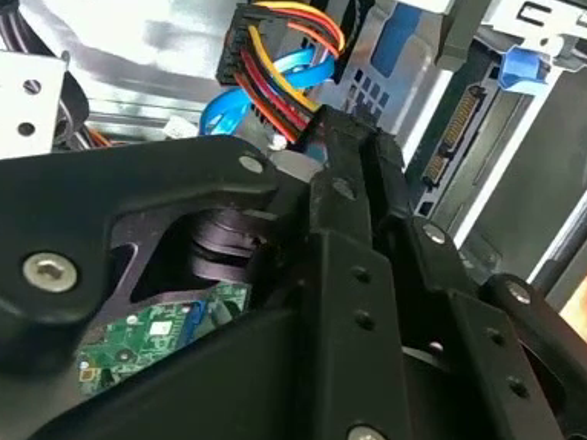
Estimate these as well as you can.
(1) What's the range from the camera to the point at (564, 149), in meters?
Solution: 0.250 metres
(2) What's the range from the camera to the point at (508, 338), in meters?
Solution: 0.096 metres
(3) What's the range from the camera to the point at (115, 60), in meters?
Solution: 0.299 metres
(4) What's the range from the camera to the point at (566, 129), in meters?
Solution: 0.251 metres
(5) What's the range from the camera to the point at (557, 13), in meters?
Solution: 0.164 metres
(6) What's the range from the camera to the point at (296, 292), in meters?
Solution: 0.092 metres
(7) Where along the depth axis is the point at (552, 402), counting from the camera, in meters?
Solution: 0.105 metres
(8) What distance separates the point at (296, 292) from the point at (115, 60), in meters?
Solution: 0.242 metres
